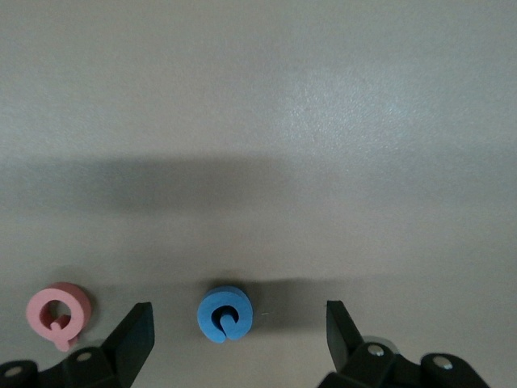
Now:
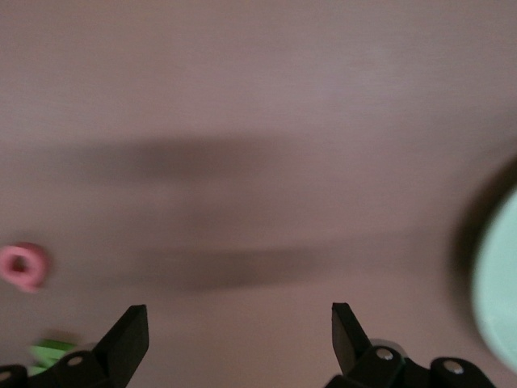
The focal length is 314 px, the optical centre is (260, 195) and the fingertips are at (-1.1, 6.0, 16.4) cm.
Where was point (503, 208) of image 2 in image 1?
out of view
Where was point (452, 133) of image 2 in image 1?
out of view
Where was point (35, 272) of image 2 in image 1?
[73, 324]
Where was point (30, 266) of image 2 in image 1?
[67, 315]
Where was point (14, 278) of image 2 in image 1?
[49, 331]
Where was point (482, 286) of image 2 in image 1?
out of view
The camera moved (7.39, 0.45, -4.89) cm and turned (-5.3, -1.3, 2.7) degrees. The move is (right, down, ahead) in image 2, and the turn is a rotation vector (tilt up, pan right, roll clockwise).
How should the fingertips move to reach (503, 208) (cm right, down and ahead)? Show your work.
Match in image 1: out of view, so can't triangulate
Estimated depth ≈ 20.2 cm
Right of the camera ≈ 15.9 cm
Down from the camera ≈ 0.9 cm
From the fingertips = (right, down, depth) - fingertips = (15.9, 0.9, 20.2) - (-1.1, 6.0, 16.4) = (17.0, -5.1, 3.8) cm
Between the fingers? no
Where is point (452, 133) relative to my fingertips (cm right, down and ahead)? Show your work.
Match in image 1: out of view, so can't triangulate
Estimated depth ≈ 21.4 cm
Right of the camera ≈ 13.3 cm
Down from the camera ≈ -4.2 cm
From the fingertips = (right, down, depth) - fingertips = (13.3, -4.2, 21.4) - (-1.1, 6.0, 16.4) = (14.4, -10.2, 5.0) cm
Between the fingers? no
